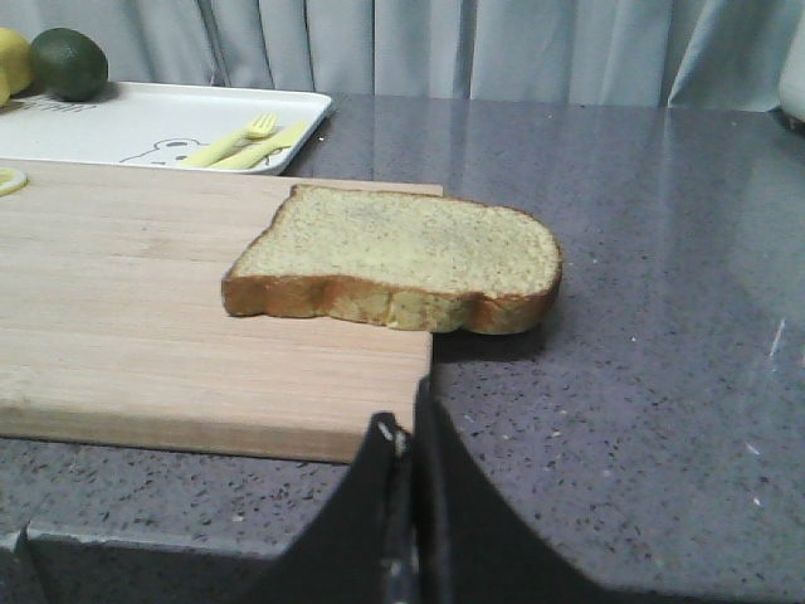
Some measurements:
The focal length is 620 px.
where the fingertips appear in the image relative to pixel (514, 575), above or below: above
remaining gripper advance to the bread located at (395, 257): 16.8 cm
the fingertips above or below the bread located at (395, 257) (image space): below
